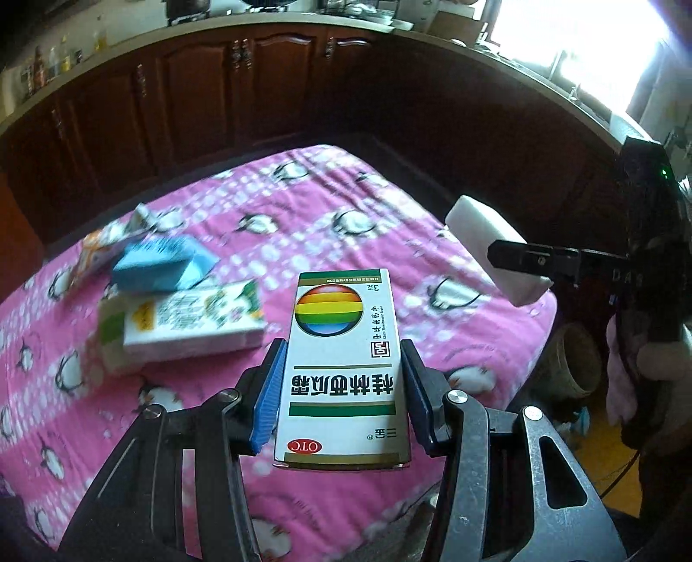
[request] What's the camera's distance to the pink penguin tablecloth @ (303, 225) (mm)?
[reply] 310 mm
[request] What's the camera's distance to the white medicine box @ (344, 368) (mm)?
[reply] 106 mm
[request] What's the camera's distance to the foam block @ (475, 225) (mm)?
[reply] 169 mm
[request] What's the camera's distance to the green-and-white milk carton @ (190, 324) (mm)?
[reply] 173 mm
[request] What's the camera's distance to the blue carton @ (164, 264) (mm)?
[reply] 164 mm
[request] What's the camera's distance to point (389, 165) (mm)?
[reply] 1393 mm
